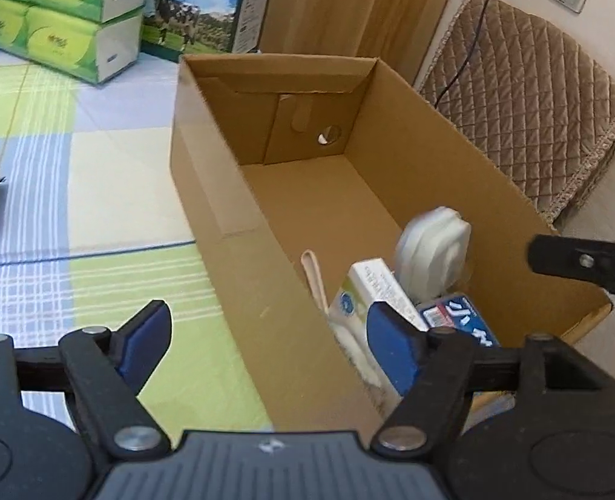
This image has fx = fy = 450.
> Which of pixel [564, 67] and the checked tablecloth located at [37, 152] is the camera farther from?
pixel [564, 67]
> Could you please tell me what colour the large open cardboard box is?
The large open cardboard box is brown.
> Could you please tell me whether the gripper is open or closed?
The gripper is open, with its fingers apart.
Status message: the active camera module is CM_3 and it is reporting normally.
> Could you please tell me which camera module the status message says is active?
The active camera module is CM_3.
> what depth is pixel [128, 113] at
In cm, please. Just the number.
47.4
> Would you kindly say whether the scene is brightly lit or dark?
The scene is brightly lit.
